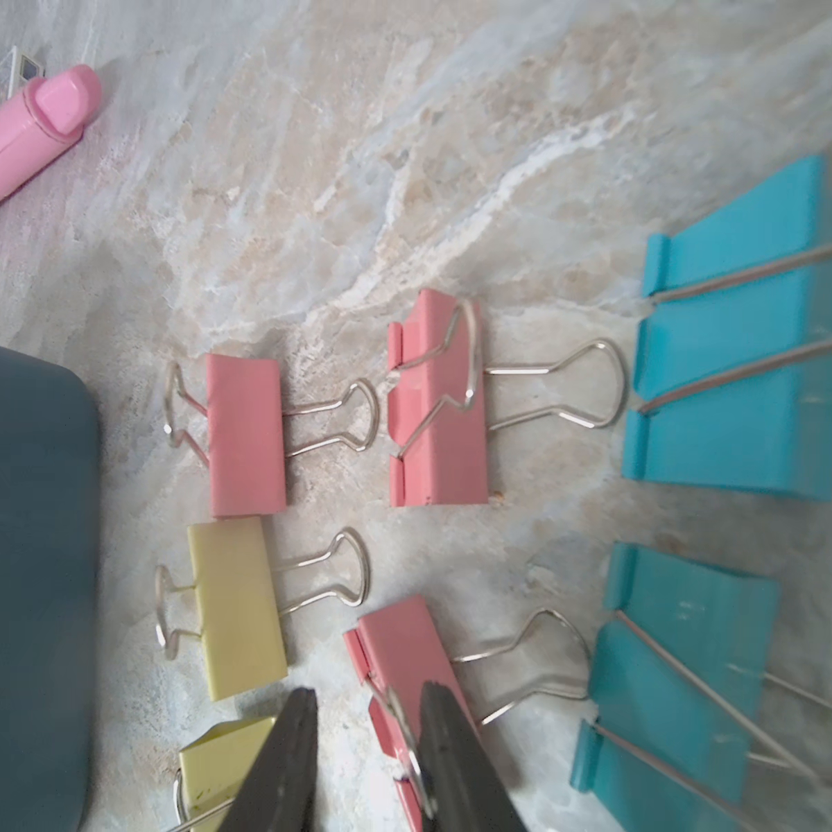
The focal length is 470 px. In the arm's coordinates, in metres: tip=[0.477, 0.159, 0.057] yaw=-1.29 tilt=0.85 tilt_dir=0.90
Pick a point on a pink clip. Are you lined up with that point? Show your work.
Pink clip: pixel (414, 648)
Going straight down, the gripper lands at: (412, 685)
Error right in the picture ~ -0.002 m
Error up in the picture ~ 0.006 m
Picture right, in the arm's axes = (cos(yaw), sin(yaw)) = (cos(-1.29), sin(-1.29)) = (0.277, -0.961)
Picture up, in the arm's axes = (-sin(yaw), cos(yaw)) = (0.961, 0.277)
Move = error right * picture right + error up * picture up = -0.002 * (0.277, -0.961) + 0.006 * (0.961, 0.277) = (0.005, 0.004) m
New position = tip + move = (0.477, 0.159) + (0.005, 0.004) = (0.482, 0.163) m
Distance to move = sqrt(0.005**2 + 0.004**2) = 0.006 m
Lined up (within 0.02 m)? 0.006 < 0.02, so yes
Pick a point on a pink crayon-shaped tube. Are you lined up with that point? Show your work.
Pink crayon-shaped tube: pixel (2, 150)
Going straight down, the gripper lands at: (412, 685)
Error right in the picture ~ -0.271 m
Error up in the picture ~ 0.250 m
Picture right, in the arm's axes = (cos(yaw), sin(yaw)) = (cos(-1.29), sin(-1.29)) = (0.277, -0.961)
Picture up, in the arm's axes = (-sin(yaw), cos(yaw)) = (0.961, 0.277)
Move = error right * picture right + error up * picture up = -0.271 * (0.277, -0.961) + 0.250 * (0.961, 0.277) = (0.165, 0.330) m
New position = tip + move = (0.477, 0.159) + (0.165, 0.330) = (0.642, 0.489) m
Distance to move = sqrt(0.165**2 + 0.330**2) = 0.369 m
Lined up (within 0.02 m)? 0.369 >= 0.02, so no
